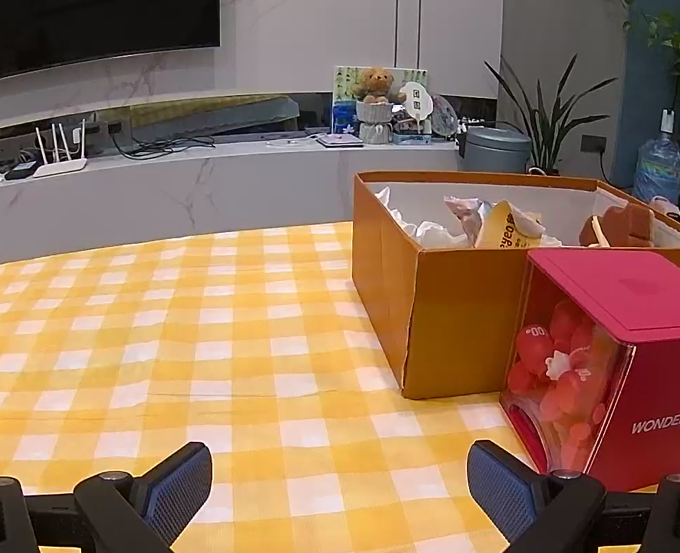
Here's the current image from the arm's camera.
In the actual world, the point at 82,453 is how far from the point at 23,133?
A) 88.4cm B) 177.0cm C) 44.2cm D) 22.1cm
B)
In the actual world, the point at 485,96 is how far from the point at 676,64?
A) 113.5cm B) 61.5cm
A)
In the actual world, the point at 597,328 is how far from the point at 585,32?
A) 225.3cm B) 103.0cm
A)
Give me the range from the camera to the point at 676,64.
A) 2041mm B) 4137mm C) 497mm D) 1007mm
A)
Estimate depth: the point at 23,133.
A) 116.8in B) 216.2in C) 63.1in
C)
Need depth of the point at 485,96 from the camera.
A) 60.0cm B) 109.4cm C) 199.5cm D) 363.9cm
C)
